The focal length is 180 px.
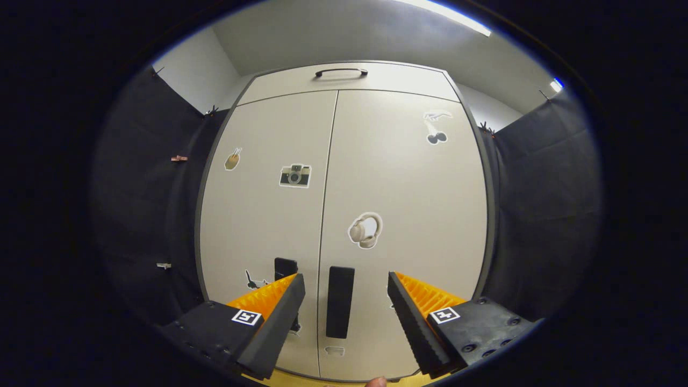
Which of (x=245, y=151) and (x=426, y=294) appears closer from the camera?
(x=426, y=294)

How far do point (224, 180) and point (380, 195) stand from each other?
270mm

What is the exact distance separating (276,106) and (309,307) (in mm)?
419

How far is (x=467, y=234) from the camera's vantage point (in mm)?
201

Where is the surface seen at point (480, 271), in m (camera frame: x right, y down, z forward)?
(0.212, 0.130, 0.184)

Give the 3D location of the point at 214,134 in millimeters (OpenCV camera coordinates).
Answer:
(-785, -435, 749)

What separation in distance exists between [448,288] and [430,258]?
70mm

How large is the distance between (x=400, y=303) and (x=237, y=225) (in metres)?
0.260

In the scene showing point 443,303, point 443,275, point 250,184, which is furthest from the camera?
point 250,184

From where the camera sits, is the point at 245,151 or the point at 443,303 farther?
the point at 245,151

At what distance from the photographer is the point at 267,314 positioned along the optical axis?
0.076m

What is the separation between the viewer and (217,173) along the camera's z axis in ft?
0.859

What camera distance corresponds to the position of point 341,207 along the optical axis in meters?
0.232

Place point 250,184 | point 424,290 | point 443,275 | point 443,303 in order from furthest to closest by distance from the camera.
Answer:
point 250,184 → point 443,275 → point 424,290 → point 443,303

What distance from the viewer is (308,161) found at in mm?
252

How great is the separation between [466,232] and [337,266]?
192mm

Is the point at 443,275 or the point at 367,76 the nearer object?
the point at 443,275

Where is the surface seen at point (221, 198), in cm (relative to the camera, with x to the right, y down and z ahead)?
(-22.2, 0.1, 25.1)

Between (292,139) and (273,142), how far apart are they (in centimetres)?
3.7

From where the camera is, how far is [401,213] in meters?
0.221

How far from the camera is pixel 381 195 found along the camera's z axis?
229 millimetres

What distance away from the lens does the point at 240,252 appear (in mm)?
231

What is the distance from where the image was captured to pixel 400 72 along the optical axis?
303mm
